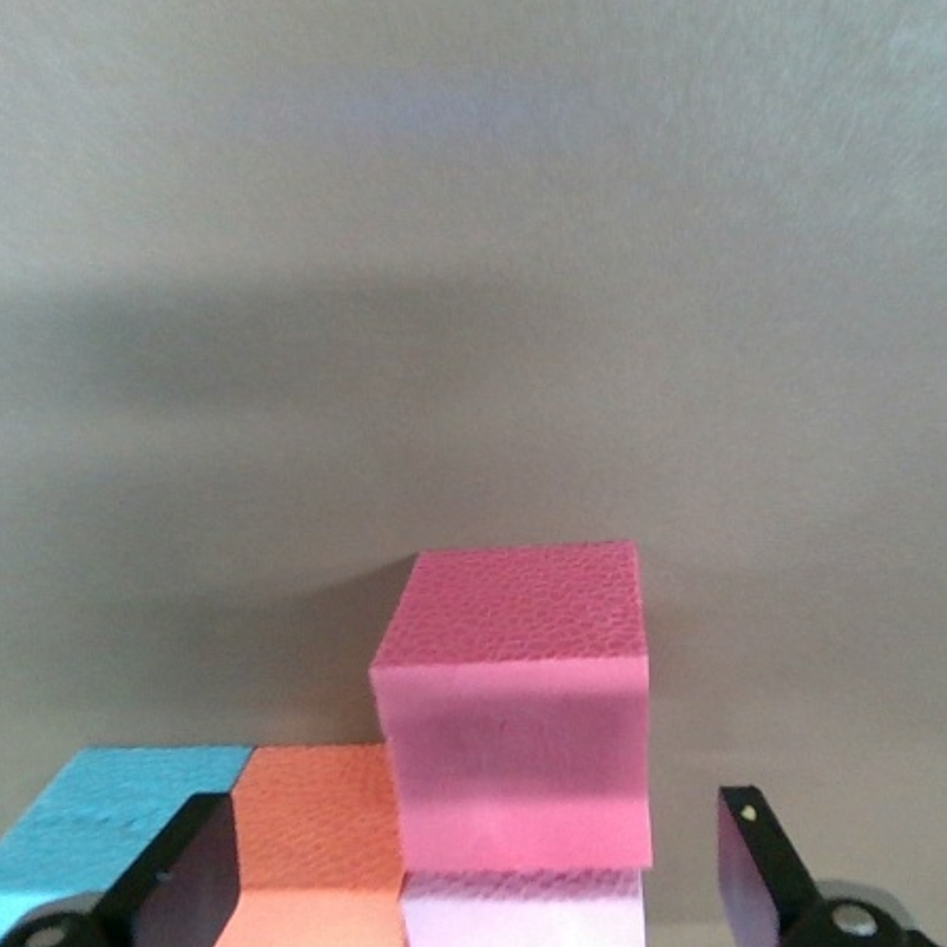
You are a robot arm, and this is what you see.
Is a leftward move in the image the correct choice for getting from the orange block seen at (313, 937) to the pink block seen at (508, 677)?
No

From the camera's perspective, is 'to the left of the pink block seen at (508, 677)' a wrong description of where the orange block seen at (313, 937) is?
No

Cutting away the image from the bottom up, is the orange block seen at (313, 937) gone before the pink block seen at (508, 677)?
Yes

